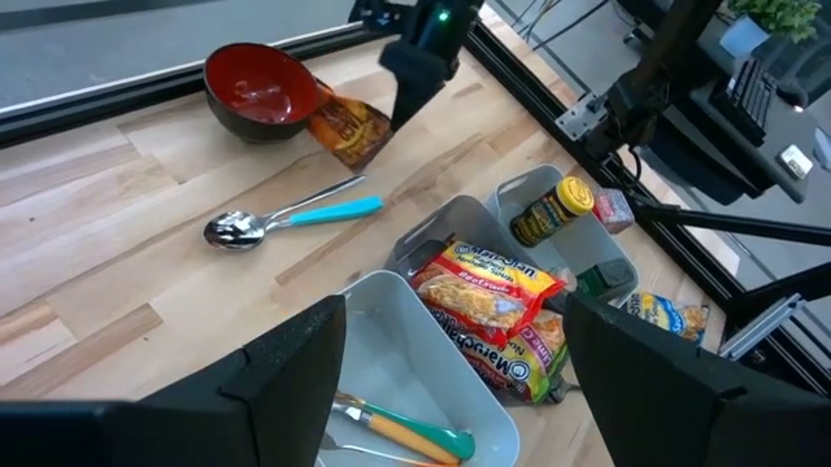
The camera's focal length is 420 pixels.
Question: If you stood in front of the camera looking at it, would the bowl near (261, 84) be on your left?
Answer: no

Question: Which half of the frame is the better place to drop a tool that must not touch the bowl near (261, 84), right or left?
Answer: right

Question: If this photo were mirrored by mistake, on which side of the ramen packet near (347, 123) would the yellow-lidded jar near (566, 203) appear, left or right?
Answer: left

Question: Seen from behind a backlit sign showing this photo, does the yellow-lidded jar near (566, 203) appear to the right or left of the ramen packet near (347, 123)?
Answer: left

